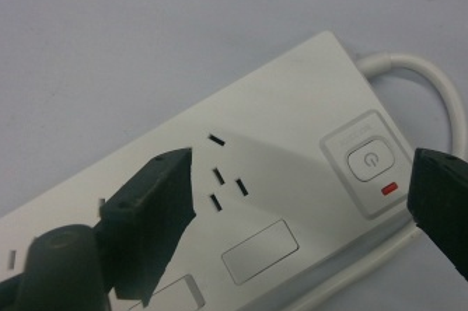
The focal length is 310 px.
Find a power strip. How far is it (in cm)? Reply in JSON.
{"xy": [303, 154], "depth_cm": 12.8}
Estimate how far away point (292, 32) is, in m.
0.164
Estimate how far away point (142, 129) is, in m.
0.161
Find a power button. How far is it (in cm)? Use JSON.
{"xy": [370, 159], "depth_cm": 12.4}
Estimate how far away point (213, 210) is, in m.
0.127
